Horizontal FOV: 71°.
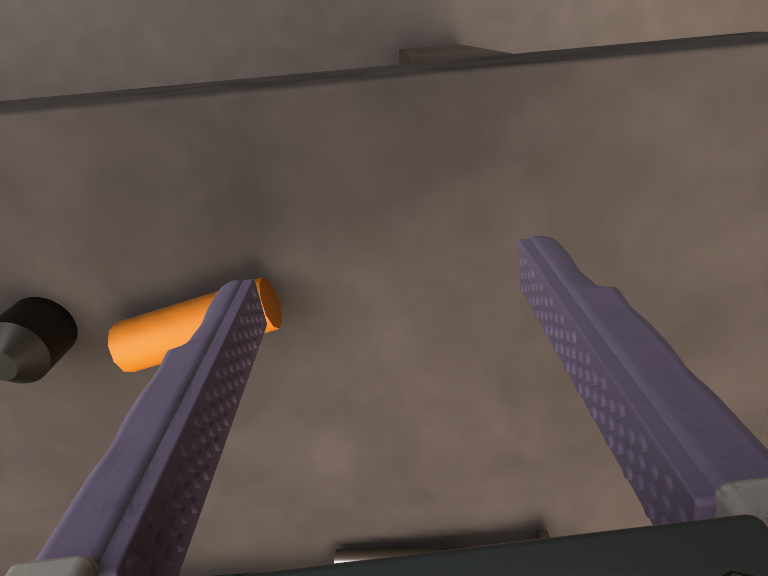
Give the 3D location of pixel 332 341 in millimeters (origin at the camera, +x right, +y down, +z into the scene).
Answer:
(-21, 22, 219)

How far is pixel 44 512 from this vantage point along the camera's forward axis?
0.841ft

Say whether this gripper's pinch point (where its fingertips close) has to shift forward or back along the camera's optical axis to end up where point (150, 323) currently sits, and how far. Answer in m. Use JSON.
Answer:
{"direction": "forward", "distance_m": 0.029}

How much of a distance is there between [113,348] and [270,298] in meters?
0.059

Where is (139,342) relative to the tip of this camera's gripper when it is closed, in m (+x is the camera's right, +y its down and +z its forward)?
(-0.090, 0.021, 0.027)

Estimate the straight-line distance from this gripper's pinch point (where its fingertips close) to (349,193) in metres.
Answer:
0.043

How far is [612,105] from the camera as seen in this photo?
7.14 inches

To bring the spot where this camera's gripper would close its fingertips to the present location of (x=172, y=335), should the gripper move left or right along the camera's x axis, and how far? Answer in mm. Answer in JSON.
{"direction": "left", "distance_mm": 77}

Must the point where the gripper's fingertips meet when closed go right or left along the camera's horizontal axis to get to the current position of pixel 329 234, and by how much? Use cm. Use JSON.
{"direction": "left", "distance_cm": 2.1}

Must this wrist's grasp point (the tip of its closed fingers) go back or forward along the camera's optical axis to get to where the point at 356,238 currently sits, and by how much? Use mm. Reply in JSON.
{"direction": "forward", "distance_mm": 32}

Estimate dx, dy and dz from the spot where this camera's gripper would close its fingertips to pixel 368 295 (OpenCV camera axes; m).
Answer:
(-0.007, 0.004, 0.042)

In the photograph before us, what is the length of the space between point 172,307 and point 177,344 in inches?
0.57

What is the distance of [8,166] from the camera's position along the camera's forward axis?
0.186m

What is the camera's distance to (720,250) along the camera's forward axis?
205 mm

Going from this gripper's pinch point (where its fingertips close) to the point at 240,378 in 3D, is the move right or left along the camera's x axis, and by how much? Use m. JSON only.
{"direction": "left", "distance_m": 0.039}

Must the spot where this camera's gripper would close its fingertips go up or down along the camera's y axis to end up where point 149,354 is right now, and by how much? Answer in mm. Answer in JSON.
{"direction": "down", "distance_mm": 26}

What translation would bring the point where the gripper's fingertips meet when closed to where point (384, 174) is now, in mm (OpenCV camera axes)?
(-1, -38, 22)

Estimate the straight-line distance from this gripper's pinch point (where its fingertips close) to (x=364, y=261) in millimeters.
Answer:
38

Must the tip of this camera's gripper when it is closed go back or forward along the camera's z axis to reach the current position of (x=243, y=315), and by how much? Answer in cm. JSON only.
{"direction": "back", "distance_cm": 2.0}

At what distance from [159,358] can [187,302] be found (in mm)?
23
